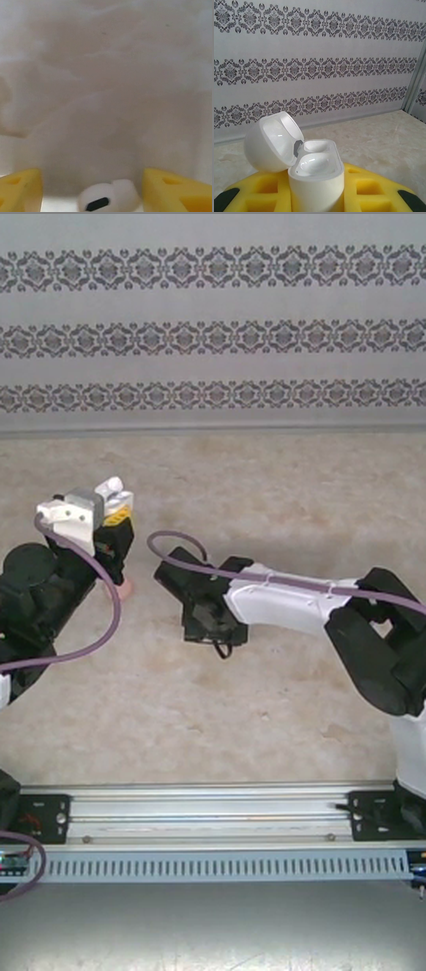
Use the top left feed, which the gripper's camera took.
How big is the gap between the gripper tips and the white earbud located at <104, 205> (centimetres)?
1.0 centimetres.

